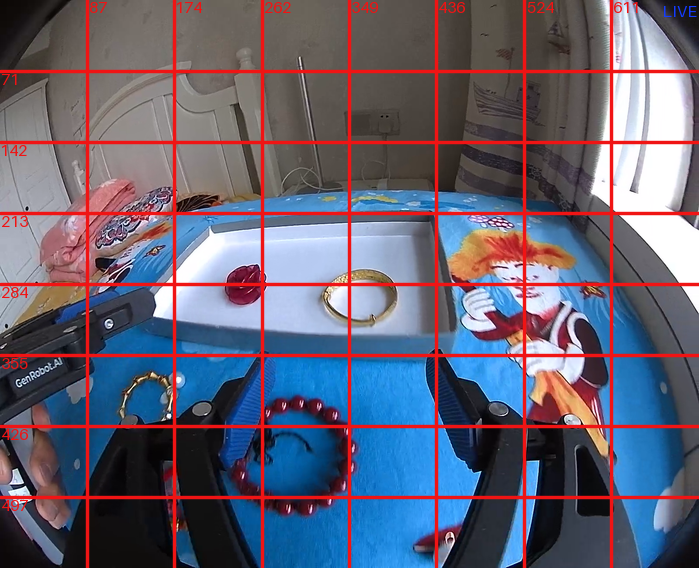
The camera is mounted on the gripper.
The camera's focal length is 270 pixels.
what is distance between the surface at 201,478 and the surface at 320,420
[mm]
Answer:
121 millimeters
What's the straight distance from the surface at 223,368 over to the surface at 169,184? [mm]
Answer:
1190 millimeters
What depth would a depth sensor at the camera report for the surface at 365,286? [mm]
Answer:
244 millimeters
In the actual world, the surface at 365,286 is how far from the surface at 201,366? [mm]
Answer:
162 millimeters
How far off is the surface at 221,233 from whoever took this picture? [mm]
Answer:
336 millimeters
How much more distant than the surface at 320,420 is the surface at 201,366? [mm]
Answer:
39 millimeters
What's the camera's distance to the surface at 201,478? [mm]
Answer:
44 millimeters
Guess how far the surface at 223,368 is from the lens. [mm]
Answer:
194 millimeters
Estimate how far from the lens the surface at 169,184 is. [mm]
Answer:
962 millimeters
